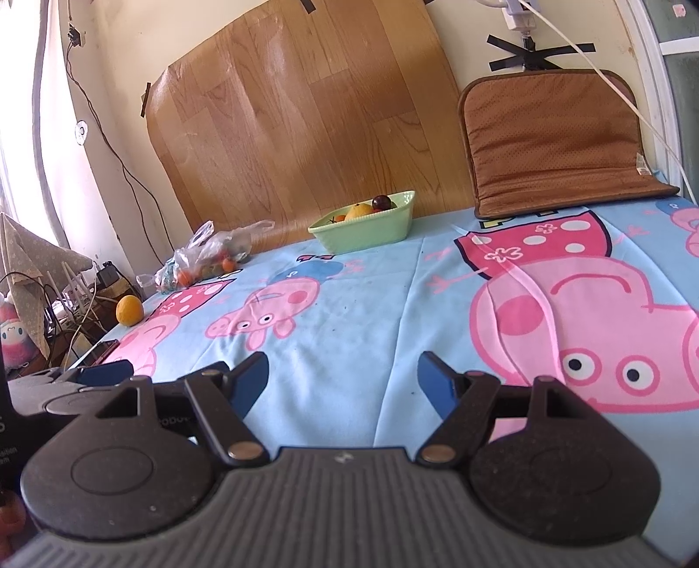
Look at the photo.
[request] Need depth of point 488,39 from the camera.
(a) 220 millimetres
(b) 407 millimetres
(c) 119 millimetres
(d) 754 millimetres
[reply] b
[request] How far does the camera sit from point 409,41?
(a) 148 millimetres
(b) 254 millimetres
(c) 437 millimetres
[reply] c
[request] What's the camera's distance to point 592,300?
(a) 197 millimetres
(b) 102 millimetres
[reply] a
